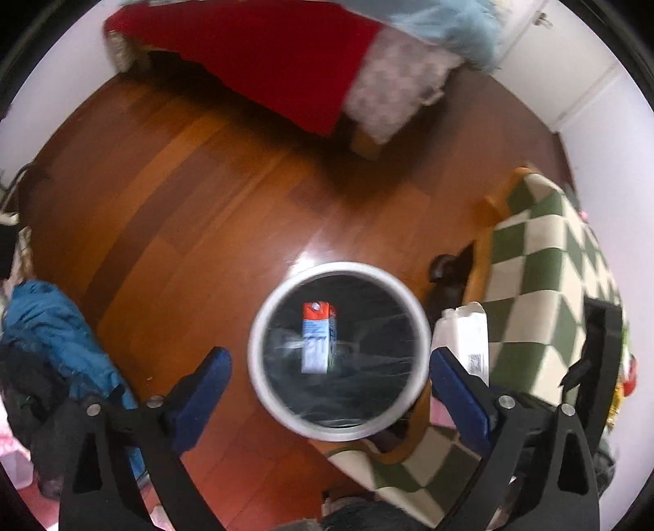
the bin at (262, 319) depth (from camera): 29.9 cm.
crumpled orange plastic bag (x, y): Not found.
